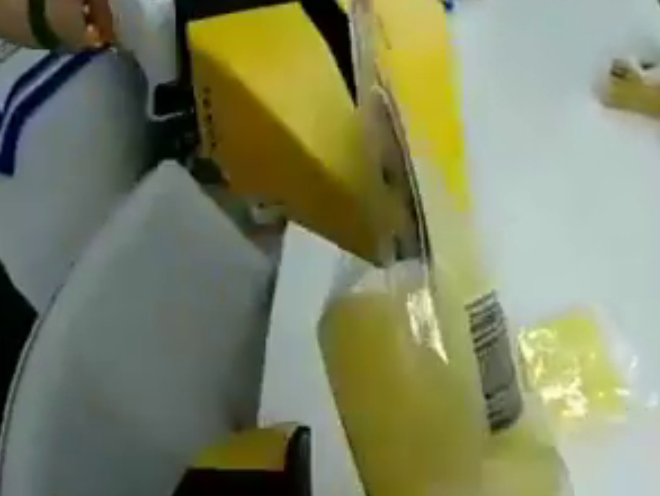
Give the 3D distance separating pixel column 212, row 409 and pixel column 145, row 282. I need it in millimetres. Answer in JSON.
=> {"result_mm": 120}
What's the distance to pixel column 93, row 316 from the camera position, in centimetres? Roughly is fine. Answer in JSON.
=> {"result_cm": 34}
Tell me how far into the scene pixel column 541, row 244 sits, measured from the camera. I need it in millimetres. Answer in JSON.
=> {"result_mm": 450}
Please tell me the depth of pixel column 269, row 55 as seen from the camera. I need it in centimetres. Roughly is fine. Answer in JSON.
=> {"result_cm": 7}
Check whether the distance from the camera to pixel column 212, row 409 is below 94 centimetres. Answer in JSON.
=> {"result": true}
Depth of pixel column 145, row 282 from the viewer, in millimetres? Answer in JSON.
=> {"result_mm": 383}
